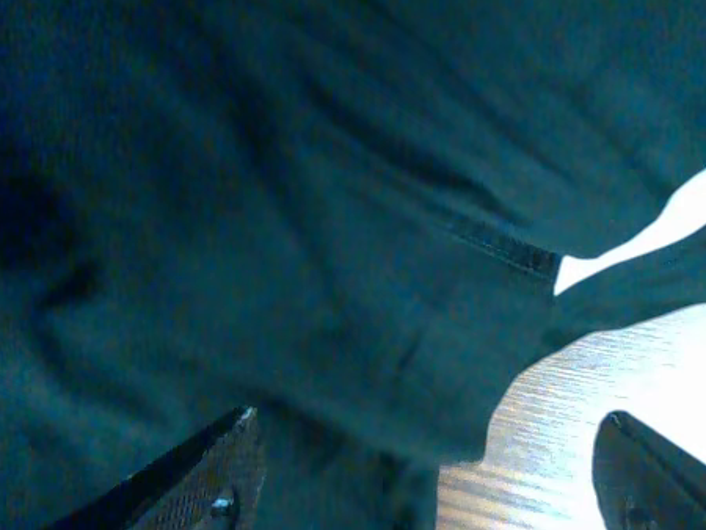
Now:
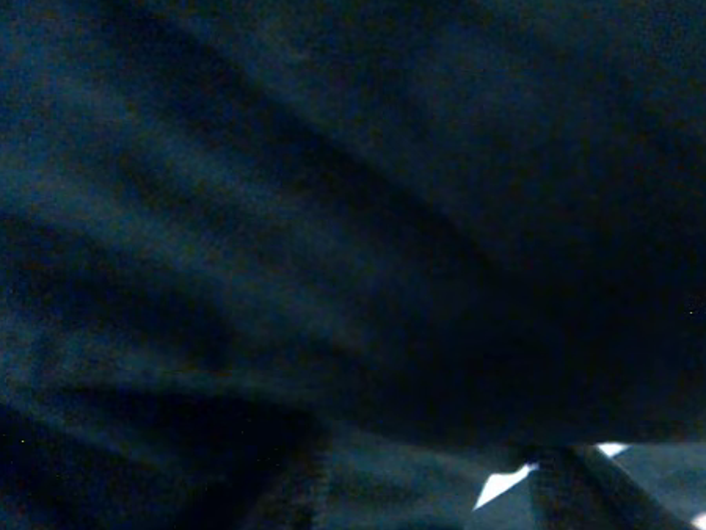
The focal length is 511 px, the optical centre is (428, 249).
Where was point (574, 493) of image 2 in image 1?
on the gripper
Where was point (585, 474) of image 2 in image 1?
on the gripper
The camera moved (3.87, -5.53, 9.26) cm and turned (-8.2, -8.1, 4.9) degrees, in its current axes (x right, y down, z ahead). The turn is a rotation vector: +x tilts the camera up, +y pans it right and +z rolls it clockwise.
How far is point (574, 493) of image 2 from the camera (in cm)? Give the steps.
Same point in image 1: it moves with the camera, so can't triangulate
Depth ≈ 7.0 cm
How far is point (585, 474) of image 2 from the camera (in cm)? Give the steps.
Same point in image 1: it moves with the camera, so can't triangulate
Depth ≈ 6.7 cm
